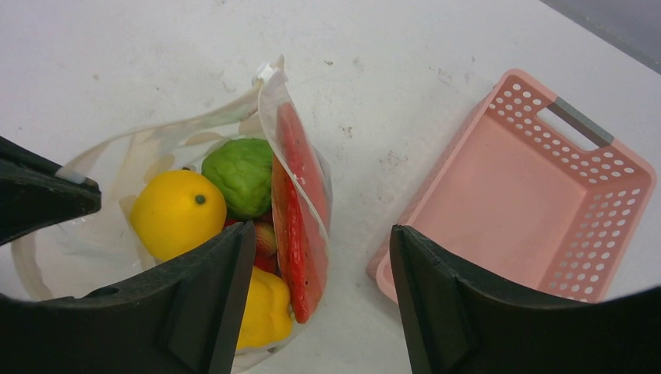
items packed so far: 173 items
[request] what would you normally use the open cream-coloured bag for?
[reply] it's normally used for holding and carrying things.
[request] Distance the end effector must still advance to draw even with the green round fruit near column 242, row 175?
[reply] about 102 mm
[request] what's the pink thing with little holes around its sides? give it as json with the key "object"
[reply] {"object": "plastic basket"}
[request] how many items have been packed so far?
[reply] 173 items
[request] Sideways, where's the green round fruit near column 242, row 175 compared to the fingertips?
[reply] left: 66 mm
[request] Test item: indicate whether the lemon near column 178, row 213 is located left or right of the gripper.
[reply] left
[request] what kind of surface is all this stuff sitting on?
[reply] it's all on a plain, light grey-white surface with a few small marks.
